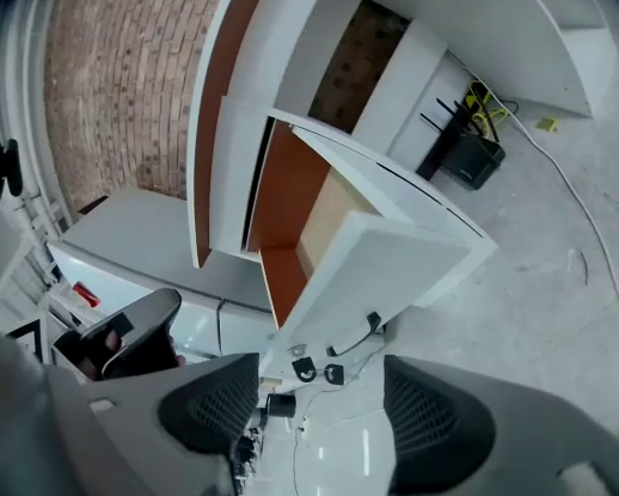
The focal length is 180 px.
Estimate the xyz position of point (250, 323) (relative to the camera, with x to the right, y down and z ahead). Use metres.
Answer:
(-0.199, 0.247, 0.556)

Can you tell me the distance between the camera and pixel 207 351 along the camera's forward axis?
764 millimetres

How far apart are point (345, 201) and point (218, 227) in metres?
0.274

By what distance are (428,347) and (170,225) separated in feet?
3.765

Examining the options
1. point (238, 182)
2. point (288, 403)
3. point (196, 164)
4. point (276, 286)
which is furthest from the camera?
point (288, 403)

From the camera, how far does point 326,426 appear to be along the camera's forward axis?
0.813m

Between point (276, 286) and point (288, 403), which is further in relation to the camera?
point (288, 403)

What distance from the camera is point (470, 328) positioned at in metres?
0.397

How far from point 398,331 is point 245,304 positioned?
622 millimetres

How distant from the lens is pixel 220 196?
1.093 ft

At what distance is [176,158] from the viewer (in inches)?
30.71

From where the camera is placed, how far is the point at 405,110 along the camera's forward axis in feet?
1.786

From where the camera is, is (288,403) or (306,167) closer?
(306,167)

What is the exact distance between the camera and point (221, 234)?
15.45 inches

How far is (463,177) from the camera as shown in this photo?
53.4 centimetres

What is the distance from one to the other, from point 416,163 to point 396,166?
0.579 meters

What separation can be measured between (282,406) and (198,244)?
5.861 ft

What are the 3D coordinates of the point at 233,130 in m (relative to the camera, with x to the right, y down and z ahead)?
(-0.122, -0.192, 0.262)

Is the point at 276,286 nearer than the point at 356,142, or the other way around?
the point at 356,142

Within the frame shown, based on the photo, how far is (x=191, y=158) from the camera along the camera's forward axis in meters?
0.234

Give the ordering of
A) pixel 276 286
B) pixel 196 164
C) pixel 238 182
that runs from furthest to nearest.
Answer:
pixel 276 286 → pixel 238 182 → pixel 196 164

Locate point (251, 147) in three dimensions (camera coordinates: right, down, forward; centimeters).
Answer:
(-9.6, -16.9, 28.2)

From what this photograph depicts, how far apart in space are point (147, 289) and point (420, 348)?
966 mm
